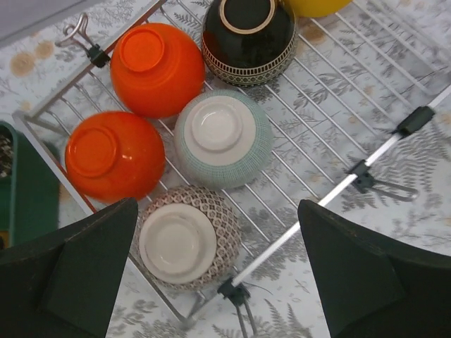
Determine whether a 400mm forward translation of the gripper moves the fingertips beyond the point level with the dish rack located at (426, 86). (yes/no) yes
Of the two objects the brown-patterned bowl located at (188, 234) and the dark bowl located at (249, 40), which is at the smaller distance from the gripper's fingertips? brown-patterned bowl
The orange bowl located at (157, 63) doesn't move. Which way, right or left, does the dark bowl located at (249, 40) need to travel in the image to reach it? left
